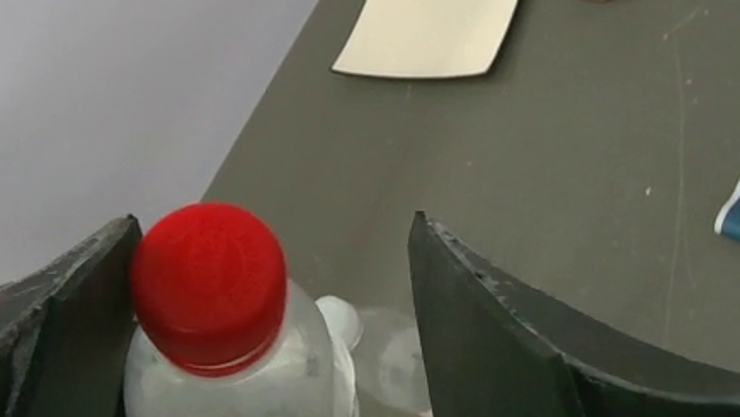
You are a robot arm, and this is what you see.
**Question:** If I want a cropped picture showing the red cap at (208, 269) without the bottle at (381, 337), should I cut from the right or left side?
**Answer:** Right.

**Question:** From the camera's angle, does the bottle at (381, 337) head right if it's pushed away from the red cap at (208, 269)?
**Answer:** Yes.

**Question:** If a waterline drawn on the image rose steadily from its bottom edge, which of the red cap at (208, 269) or the bottle at (381, 337) would it reach last?
**Answer:** The red cap.

